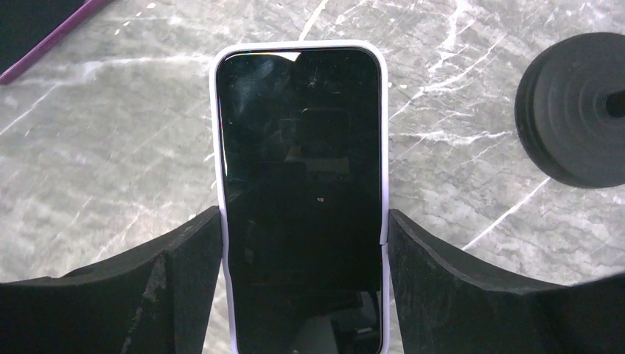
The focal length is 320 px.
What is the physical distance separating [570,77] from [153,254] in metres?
0.268

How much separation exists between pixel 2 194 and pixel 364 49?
0.252 metres

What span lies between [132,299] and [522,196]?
24.5 cm

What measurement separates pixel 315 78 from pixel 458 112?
0.456 feet

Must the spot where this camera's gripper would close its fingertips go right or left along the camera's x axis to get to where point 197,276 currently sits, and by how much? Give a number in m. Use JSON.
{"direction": "left", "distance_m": 0.036}

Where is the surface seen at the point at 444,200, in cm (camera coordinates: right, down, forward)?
(8.9, 1.8, 22.5)

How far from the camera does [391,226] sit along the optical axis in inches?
5.32

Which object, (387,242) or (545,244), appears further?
(545,244)

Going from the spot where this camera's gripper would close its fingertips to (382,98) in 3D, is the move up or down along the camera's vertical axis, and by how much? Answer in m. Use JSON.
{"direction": "up", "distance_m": 0.051}

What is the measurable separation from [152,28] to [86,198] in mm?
124

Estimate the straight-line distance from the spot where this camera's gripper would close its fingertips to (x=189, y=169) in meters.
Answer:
0.109

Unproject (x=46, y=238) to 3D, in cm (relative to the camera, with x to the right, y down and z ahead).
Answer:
(-18.2, 4.2, 21.2)

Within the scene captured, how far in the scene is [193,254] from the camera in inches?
4.23

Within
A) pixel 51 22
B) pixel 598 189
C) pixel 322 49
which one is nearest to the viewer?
pixel 322 49

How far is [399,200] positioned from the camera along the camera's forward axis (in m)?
0.224

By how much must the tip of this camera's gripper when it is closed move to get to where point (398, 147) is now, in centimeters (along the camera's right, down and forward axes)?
(6.2, -3.8, 7.6)

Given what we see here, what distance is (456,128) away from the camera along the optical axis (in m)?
0.227

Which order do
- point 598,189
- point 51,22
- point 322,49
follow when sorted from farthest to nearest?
point 598,189 > point 51,22 > point 322,49

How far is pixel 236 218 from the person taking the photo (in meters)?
0.139

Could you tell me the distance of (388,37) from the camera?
0.226 meters

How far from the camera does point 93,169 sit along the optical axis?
0.215 m

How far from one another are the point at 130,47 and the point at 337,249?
0.198 m

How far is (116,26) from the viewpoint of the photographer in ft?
0.713

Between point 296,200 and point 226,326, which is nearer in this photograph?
point 296,200

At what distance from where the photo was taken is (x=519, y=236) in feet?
0.746

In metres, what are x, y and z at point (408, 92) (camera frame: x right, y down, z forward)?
(0.064, -0.059, 0.226)

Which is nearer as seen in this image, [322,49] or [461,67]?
[322,49]
